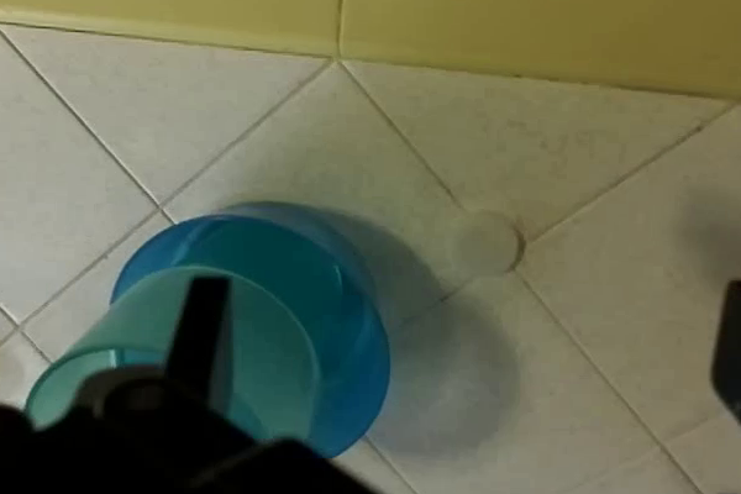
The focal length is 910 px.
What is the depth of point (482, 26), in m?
0.345
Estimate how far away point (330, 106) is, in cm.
37.3
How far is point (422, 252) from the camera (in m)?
0.388
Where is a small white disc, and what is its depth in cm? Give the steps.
Location: (487, 243)
Edge pixels: (453, 243), (524, 243)
Size in pixels = 524 - 453 = 71 px
Physical size ≈ 2.9 cm
Depth = focal length * physical size / size in pixels = 910 * 2.9 / 71 = 37.2 cm
